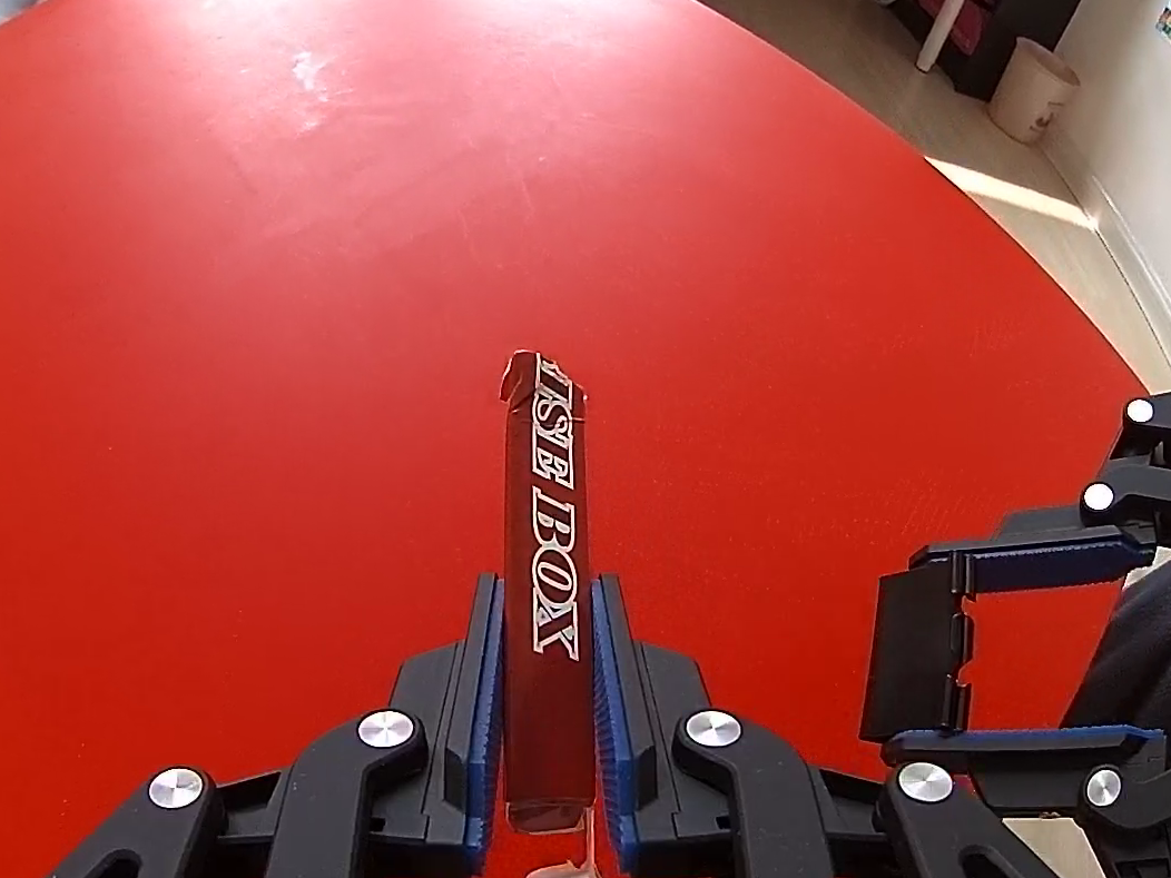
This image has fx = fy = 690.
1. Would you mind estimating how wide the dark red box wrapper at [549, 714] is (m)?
around 0.014 m
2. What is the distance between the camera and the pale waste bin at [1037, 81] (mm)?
around 1157 mm
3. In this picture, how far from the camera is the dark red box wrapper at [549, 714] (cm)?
around 10.0 cm
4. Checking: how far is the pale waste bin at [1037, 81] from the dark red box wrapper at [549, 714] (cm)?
around 179.5 cm
